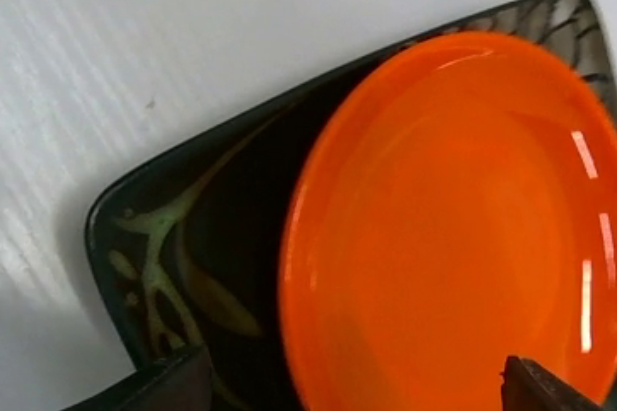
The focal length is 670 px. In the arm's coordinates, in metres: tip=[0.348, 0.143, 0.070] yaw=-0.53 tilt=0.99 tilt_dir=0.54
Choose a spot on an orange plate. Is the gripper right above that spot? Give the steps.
Orange plate: pixel (464, 232)
Going straight down, the gripper lands at: (280, 351)
Offset right in the picture ≈ 0.069 m
Offset up in the picture ≈ 0.033 m
Picture right, in the arm's axes = (cos(yaw), sin(yaw)) = (cos(-0.53), sin(-0.53)) = (0.863, -0.506)
Picture up, in the arm's axes = (-sin(yaw), cos(yaw)) = (0.506, 0.863)
Move = offset right * picture right + offset up * picture up = 0.069 * (0.863, -0.506) + 0.033 * (0.506, 0.863) = (0.076, -0.006) m
Goal = tip + move = (0.348, 0.143) + (0.076, -0.006) = (0.424, 0.137) m
Distance to move = sqrt(0.076^2 + (-0.006)^2) = 0.076 m
Lined up (within 0.02 m)? 0.076 >= 0.02, so no
